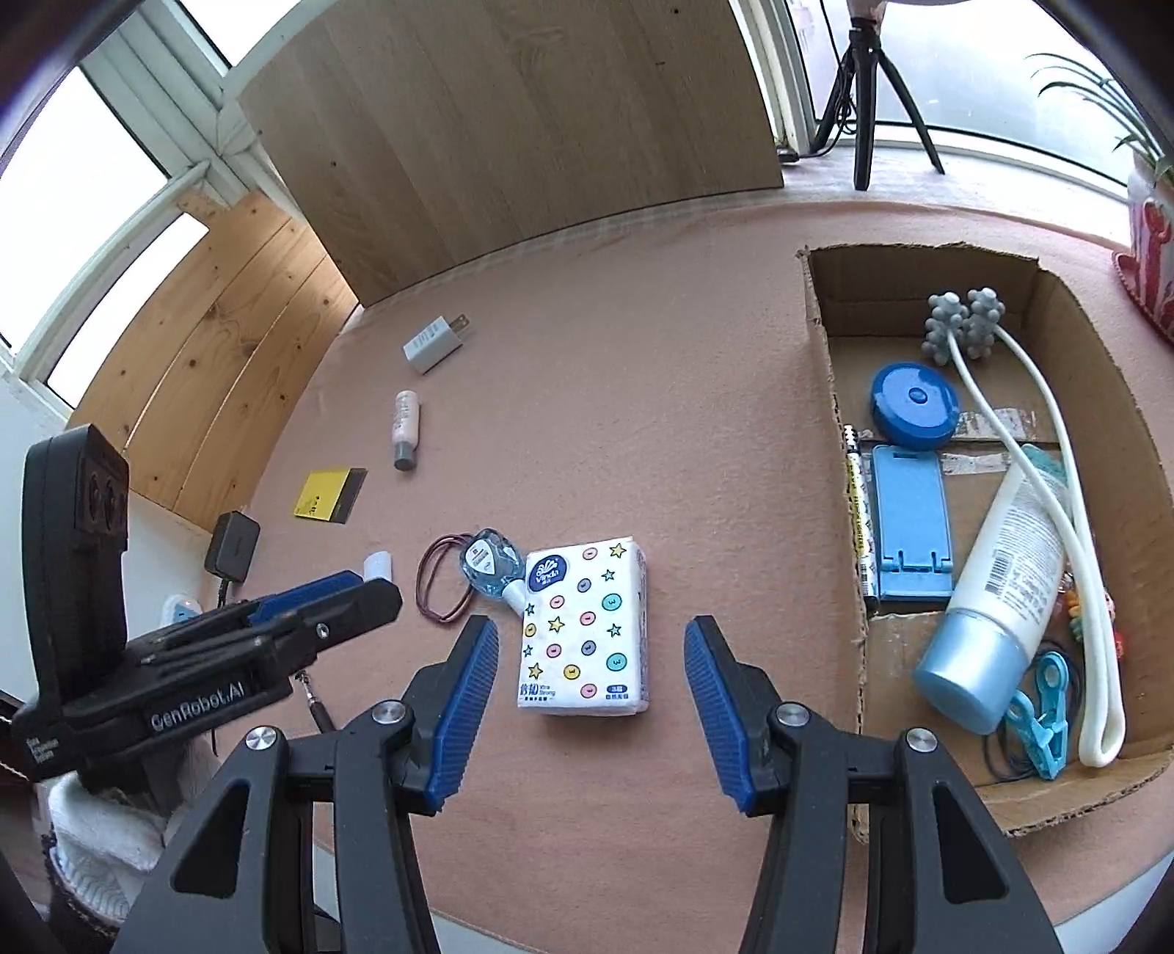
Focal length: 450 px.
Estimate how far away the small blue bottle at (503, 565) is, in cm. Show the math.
Physical size ≈ 2.9 cm
Endpoints: (483, 594), (516, 549)
Apparent size = sqrt((516 - 483)^2 + (594 - 549)^2) = 56 px
Depth = focal length * physical size / apparent size = 450 * 2.9 / 56 = 23.3 cm
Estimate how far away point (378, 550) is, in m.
0.287
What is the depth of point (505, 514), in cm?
25.8
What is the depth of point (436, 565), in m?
0.259
